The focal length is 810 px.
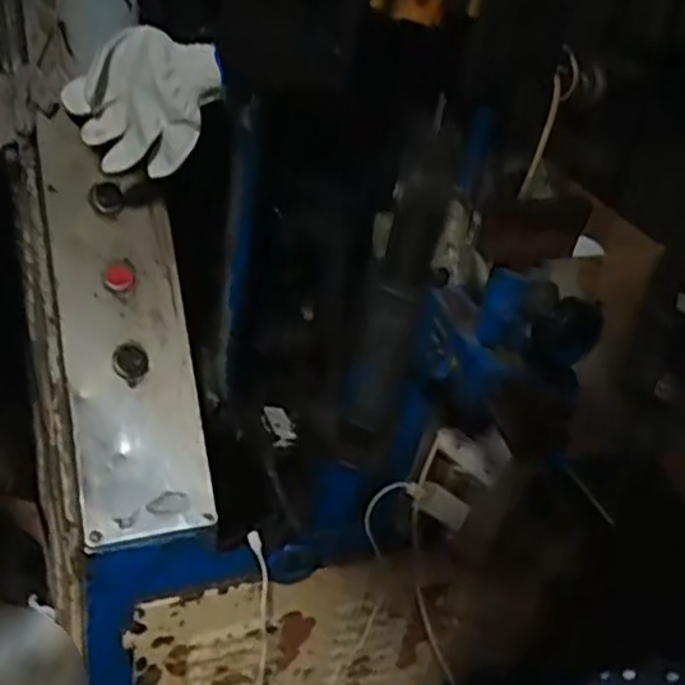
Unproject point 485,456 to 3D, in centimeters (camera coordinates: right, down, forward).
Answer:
(16.1, 12.8, 90.3)

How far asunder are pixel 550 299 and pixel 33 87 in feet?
1.846

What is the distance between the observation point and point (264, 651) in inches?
36.21

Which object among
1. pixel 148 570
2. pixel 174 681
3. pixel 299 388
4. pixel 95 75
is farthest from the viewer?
pixel 299 388

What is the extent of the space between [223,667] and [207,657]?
3.5cm

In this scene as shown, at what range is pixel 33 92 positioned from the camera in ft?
2.714

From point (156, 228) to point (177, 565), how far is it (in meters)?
0.350

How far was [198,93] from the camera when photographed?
70.8 cm

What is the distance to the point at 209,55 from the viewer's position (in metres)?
0.685

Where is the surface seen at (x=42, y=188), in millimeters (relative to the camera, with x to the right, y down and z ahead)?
(-313, -161, 848)

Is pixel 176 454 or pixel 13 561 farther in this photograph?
pixel 13 561

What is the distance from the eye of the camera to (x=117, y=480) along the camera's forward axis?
2.574 ft

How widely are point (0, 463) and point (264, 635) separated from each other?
62.2 centimetres

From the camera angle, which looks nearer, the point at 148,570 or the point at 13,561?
the point at 148,570

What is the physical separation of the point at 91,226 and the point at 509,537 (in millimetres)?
595

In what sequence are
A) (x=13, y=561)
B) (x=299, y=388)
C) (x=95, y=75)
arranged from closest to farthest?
(x=95, y=75) → (x=13, y=561) → (x=299, y=388)

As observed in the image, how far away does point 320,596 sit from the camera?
91.3 cm

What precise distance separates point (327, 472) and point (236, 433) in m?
0.116

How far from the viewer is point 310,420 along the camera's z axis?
3.293 feet

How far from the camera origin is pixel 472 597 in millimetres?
1009

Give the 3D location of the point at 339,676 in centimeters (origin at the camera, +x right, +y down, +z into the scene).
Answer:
(-0.3, 42.1, 101.2)

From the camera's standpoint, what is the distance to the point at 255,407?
98.6 cm
